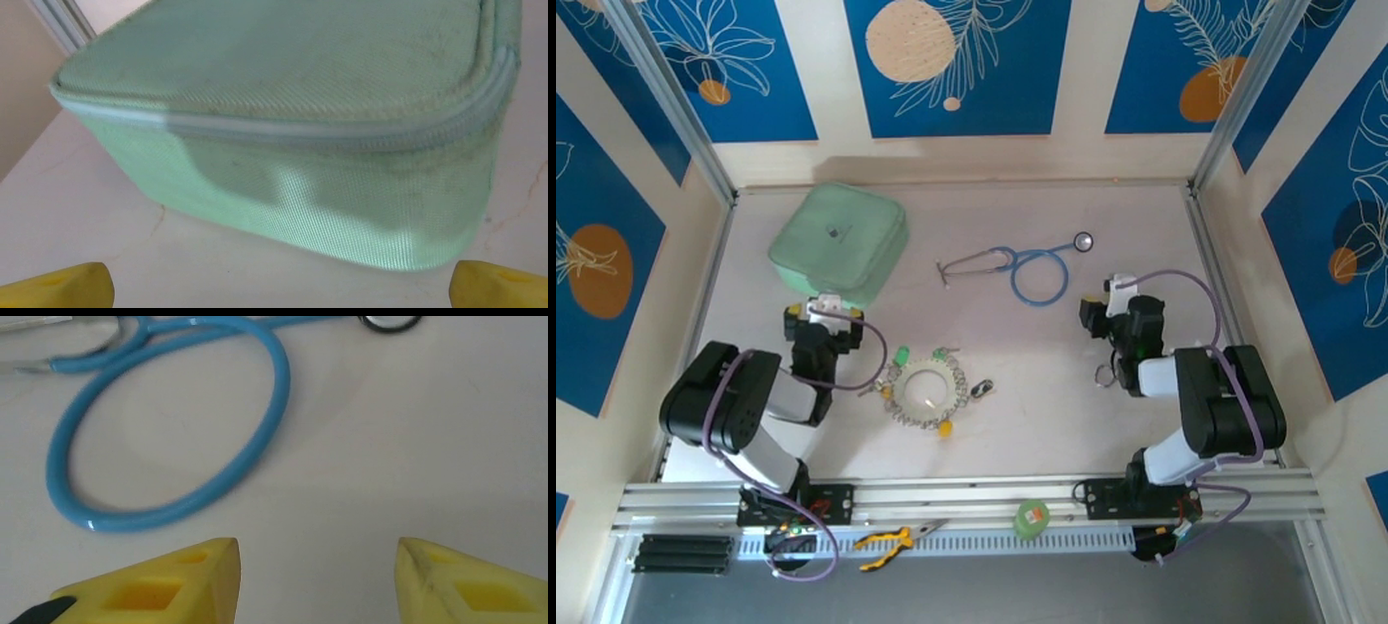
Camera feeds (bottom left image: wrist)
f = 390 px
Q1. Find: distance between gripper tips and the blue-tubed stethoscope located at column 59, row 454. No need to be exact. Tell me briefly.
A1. Something like 7 inches.

